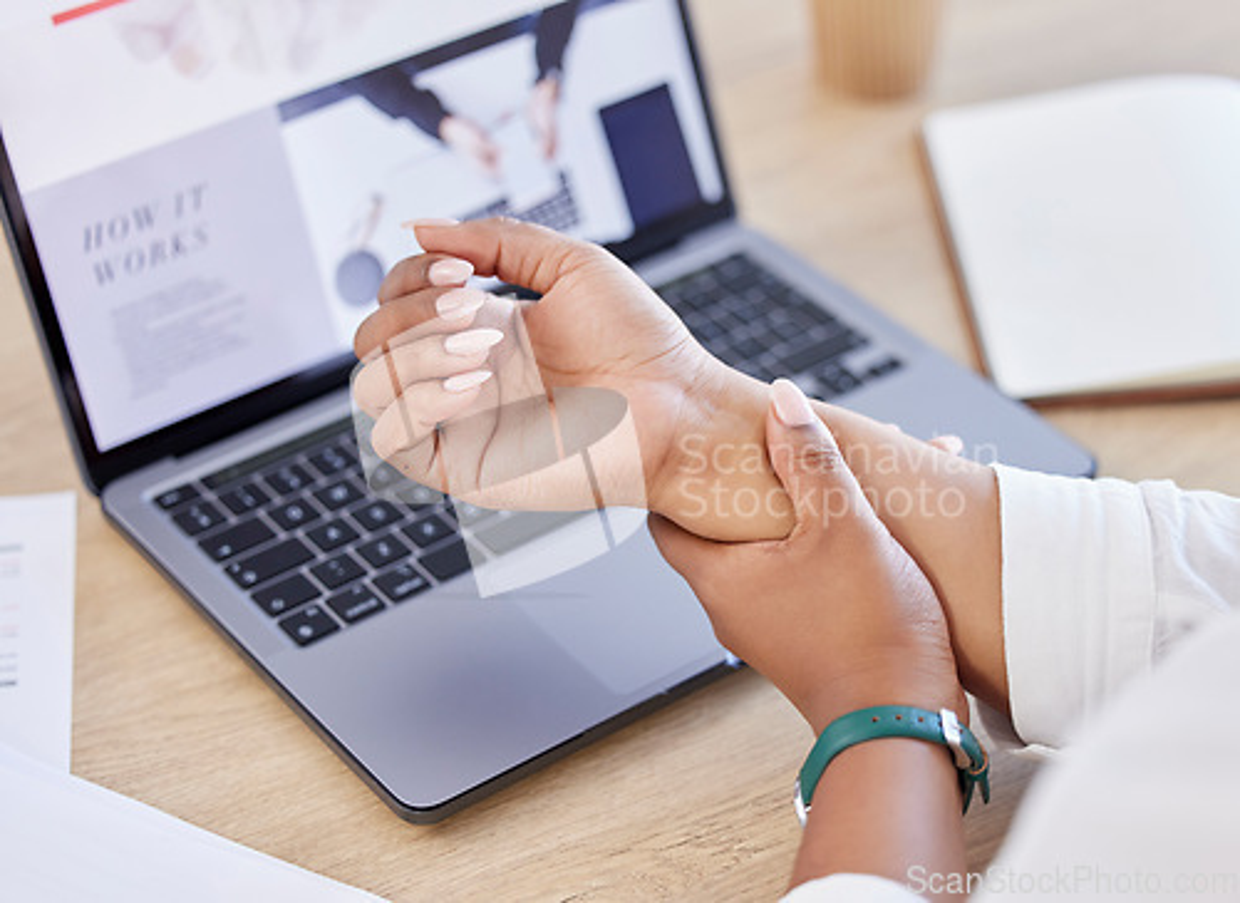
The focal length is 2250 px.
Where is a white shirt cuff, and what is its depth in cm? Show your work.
Pixel: (1072, 596)
Edge pixels: (1062, 745), (1077, 480)
Size in the image = √((1077 − 1062)² + (745 − 480)²) = 265 px
Real size ≈ 9.1 cm
Depth = focal length × real size ÷ size in the image = 2250 × 9.1 ÷ 265 = 77.3 cm
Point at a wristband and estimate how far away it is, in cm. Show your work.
Pixel: (896, 728)
Edge pixels: (809, 752), (978, 742)
Size in the image = √((978 − 809)² + (752 − 742)²) = 169 px
Real size ≈ 5.5 cm
Depth = focal length × real size ÷ size in the image = 2250 × 5.5 ÷ 169 = 73.2 cm
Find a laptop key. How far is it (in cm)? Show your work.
Pixel: (822, 351)
Edge pixels: (784, 365), (861, 338)
Size in the image = √((861 − 784)² + (365 − 338)²) = 82 px
Real size ≈ 3.5 cm
Depth = focal length × real size ÷ size in the image = 2250 × 3.5 ÷ 82 = 96.0 cm
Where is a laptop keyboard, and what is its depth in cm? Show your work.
Pixel: (422, 539)
Edge pixels: (221, 569), (839, 323)
Size in the image = √((839 − 221)² + (569 − 323)²) = 665 px
Real size ≈ 26.1 cm
Depth = focal length × real size ÷ size in the image = 2250 × 26.1 ÷ 665 = 88.3 cm
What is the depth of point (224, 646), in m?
0.862
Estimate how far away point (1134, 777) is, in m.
0.581
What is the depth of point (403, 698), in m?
0.809
